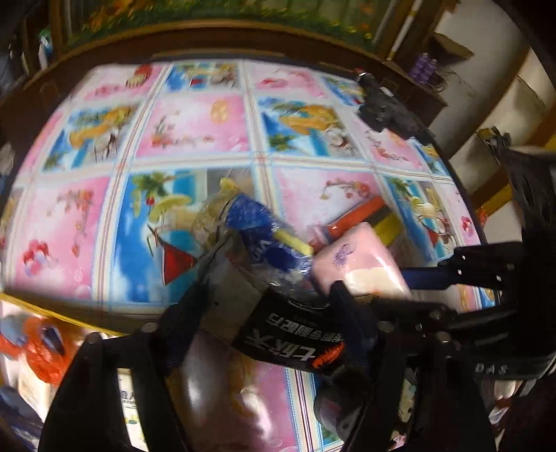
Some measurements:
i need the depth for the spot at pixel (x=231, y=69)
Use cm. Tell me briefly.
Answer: Somewhere near 31.4 centimetres.
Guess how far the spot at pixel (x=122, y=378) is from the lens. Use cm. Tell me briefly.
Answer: Around 10.1 centimetres.
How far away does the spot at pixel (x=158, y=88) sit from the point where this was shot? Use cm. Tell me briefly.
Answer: About 25.6 centimetres.
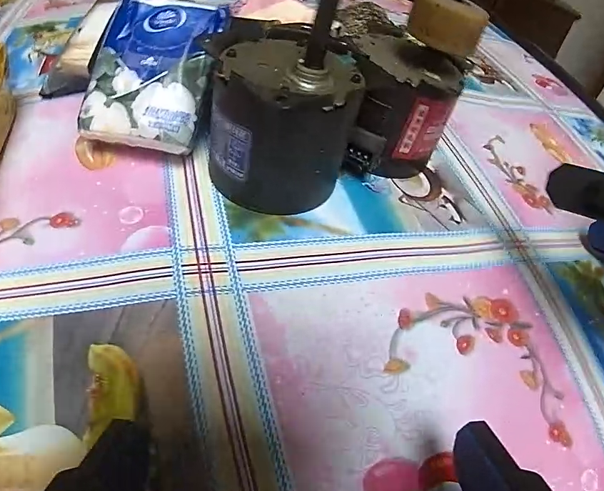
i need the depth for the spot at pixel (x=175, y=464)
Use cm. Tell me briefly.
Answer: Somewhere near 11.0 centimetres.
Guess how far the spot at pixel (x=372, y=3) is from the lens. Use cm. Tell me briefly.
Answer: Around 24.7 centimetres.
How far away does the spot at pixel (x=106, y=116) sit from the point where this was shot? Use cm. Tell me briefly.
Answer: About 17.3 centimetres.
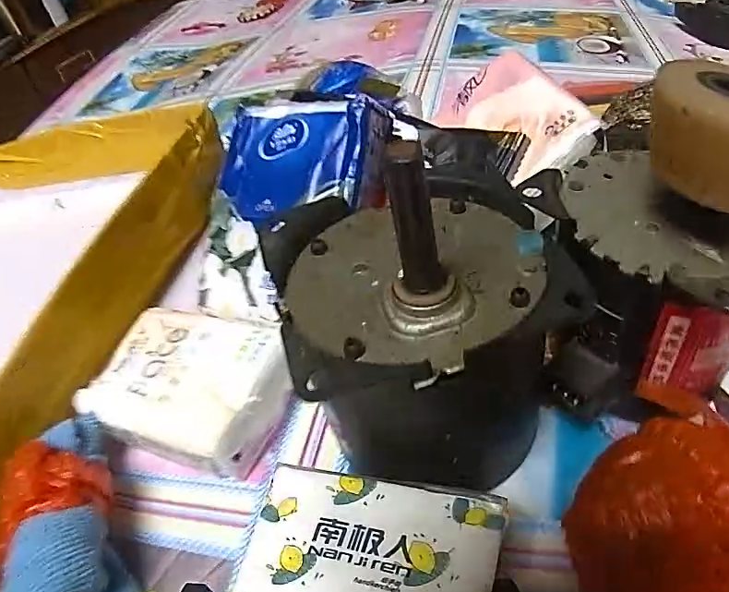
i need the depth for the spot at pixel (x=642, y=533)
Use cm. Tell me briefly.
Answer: Somewhere near 10.1 centimetres.
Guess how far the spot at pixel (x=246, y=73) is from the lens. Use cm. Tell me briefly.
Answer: Around 40.0 centimetres.
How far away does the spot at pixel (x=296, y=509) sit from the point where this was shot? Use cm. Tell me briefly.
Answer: About 11.1 centimetres.
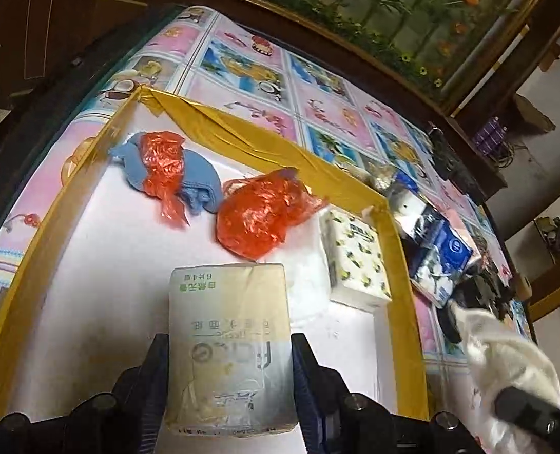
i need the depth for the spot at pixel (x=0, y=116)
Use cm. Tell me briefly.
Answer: Somewhere near 95.3 centimetres.
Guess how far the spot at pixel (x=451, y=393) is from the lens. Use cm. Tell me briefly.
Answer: Around 24.9 centimetres.
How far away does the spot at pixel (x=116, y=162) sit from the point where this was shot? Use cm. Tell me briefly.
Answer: About 19.5 centimetres.
